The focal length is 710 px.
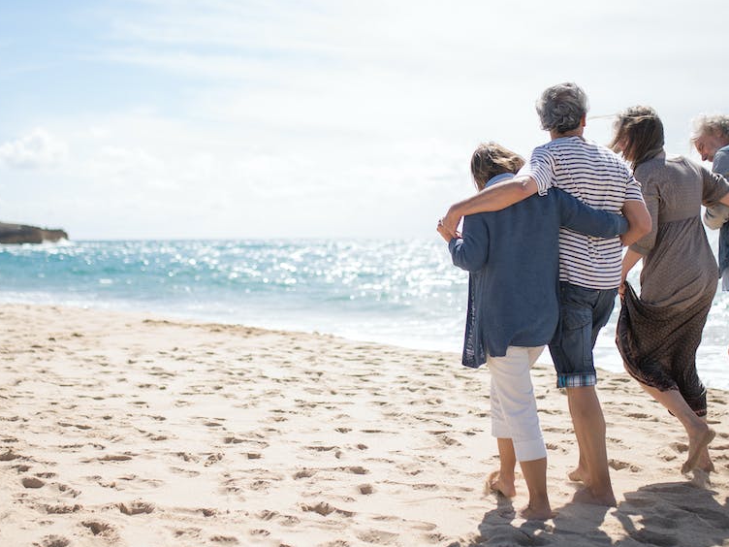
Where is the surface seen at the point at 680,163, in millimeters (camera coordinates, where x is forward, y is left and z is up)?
(3738, -1640, 571)

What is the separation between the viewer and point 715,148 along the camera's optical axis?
4232 millimetres

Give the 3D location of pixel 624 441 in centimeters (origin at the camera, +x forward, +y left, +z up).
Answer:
(476, -173, -112)

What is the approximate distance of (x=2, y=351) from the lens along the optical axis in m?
7.72

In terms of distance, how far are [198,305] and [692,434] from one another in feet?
51.3

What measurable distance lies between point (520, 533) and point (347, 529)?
76 centimetres

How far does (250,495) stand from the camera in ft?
11.7

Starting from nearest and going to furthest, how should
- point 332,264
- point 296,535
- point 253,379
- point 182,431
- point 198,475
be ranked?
point 296,535, point 198,475, point 182,431, point 253,379, point 332,264

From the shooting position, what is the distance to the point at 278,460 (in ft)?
13.7

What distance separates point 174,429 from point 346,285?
68.9ft

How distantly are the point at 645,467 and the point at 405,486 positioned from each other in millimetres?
1482

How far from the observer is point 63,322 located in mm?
10917

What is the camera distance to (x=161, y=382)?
20.8 ft

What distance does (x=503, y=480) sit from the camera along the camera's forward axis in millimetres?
3636

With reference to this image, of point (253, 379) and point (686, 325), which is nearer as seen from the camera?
point (686, 325)

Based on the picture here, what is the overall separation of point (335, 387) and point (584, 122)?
3685mm

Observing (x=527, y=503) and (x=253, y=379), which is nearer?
(x=527, y=503)

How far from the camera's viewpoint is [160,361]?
7.48 meters

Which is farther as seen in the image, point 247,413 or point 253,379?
point 253,379

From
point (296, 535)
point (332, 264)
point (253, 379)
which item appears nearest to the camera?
point (296, 535)

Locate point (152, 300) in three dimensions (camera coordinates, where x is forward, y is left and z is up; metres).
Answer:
(20.07, 6.07, -0.77)

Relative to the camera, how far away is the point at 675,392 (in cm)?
388

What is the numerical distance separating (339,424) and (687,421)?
2.27m
